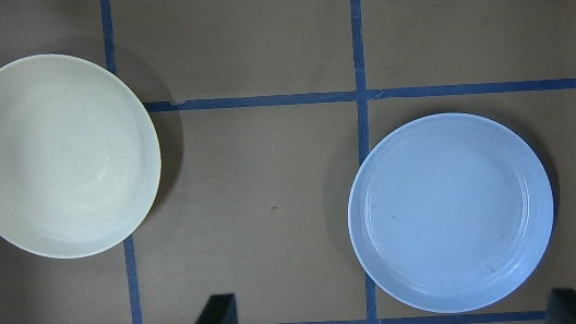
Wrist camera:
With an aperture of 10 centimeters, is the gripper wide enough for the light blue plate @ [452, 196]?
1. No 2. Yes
1. No
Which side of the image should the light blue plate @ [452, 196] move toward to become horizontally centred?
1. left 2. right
1. left
